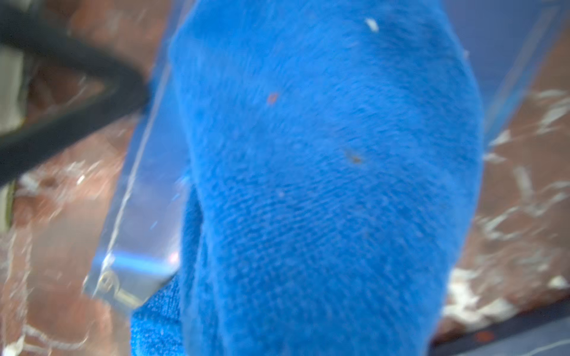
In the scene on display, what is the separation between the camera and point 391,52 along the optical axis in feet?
0.248

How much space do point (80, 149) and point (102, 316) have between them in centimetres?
9.4

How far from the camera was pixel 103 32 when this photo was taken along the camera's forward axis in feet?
0.341

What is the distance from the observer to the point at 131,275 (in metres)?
0.115

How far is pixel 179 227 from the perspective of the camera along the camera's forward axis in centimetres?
10.8

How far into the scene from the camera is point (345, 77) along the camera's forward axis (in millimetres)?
76

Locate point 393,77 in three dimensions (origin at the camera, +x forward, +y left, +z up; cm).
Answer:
(7.6, -4.3, 3.6)

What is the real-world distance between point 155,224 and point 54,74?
94 millimetres

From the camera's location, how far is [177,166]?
10.4 centimetres

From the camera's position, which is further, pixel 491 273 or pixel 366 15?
pixel 491 273

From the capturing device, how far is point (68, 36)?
0.252 feet

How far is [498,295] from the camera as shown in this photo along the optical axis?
0.098m

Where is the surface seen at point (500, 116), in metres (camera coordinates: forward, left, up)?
(0.090, -0.100, 0.026)

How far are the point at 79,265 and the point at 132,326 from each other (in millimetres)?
53

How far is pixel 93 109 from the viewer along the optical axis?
0.254 ft

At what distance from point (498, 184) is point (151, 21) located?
184 mm

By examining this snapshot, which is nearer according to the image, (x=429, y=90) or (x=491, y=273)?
(x=429, y=90)

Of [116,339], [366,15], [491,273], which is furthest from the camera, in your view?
[116,339]

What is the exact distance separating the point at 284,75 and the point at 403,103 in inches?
1.83

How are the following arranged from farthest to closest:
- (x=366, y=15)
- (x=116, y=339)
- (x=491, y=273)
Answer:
(x=116, y=339), (x=491, y=273), (x=366, y=15)

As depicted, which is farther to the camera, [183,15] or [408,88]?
[183,15]

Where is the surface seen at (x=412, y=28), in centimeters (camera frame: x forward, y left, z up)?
(7.6, -5.0, 5.3)
